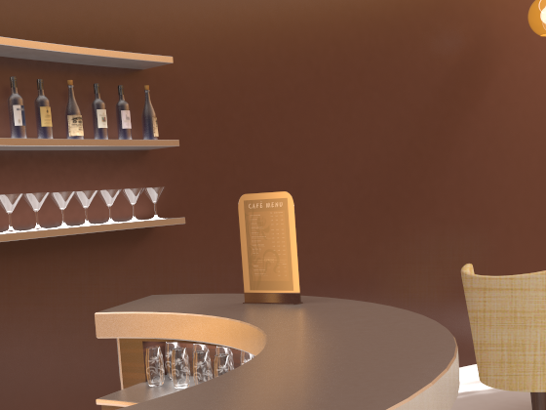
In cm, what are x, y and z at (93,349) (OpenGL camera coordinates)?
(-95, -76, -457)

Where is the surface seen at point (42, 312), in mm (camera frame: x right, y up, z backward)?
(-1143, -537, -4336)

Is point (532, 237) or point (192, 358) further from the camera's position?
point (532, 237)

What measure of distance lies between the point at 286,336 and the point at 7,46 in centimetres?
223

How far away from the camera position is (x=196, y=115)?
5.17 meters

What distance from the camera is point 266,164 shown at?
5.52 m

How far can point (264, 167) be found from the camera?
217 inches

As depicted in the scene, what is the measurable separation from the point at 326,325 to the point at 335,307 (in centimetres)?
37

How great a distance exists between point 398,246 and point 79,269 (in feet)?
8.21

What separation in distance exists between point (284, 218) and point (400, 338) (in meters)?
0.98

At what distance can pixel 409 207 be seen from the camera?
6216 millimetres

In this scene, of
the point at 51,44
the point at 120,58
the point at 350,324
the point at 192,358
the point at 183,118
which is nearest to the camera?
the point at 350,324

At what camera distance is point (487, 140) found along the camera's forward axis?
259 inches

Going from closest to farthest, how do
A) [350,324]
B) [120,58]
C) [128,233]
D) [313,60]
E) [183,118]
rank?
1. [350,324]
2. [120,58]
3. [128,233]
4. [183,118]
5. [313,60]

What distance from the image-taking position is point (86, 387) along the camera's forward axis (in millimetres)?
4523

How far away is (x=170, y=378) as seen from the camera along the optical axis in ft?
10.9

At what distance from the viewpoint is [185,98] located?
513 cm

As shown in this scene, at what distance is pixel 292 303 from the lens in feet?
10.4

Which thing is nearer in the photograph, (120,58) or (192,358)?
(192,358)

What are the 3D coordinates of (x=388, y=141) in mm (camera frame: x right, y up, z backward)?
(820, 452, -6128)

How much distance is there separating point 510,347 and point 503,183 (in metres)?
2.33

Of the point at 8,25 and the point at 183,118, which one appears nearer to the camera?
the point at 8,25

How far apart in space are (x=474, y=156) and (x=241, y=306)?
377 centimetres
